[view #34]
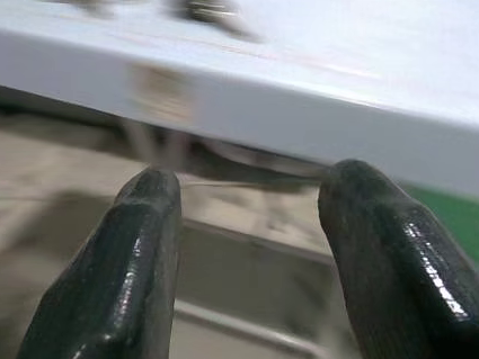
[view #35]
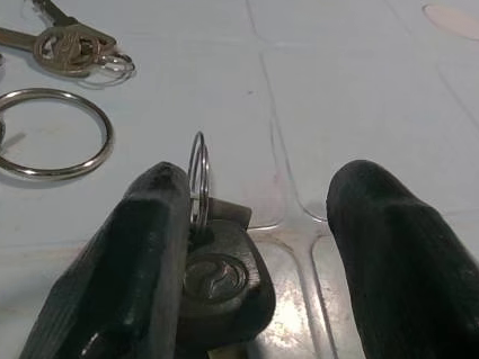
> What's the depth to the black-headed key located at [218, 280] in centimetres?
11.0cm
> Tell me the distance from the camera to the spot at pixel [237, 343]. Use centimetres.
11.0cm
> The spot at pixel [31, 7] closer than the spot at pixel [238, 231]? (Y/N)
N
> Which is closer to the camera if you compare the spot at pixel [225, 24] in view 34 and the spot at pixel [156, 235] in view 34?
The spot at pixel [156, 235] in view 34
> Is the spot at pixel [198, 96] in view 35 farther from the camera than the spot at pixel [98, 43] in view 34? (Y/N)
N
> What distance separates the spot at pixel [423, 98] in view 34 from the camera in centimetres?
22.1cm
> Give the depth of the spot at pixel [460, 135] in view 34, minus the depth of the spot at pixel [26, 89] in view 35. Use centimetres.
6.0cm
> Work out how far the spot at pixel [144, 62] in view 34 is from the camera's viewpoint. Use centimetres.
24.4cm
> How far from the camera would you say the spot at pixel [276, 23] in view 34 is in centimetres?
31.0cm
